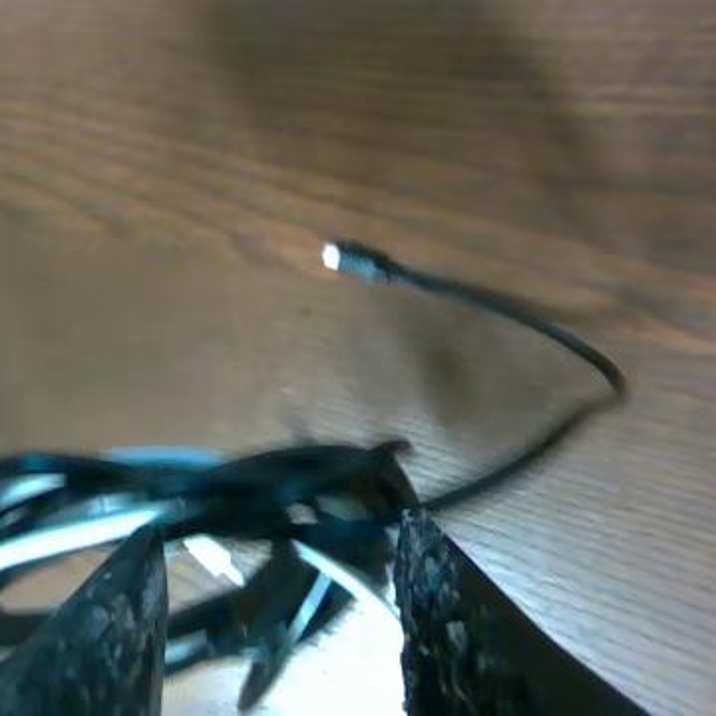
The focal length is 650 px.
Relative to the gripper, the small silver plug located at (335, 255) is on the right.
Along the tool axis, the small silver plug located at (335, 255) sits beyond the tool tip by 203 mm.
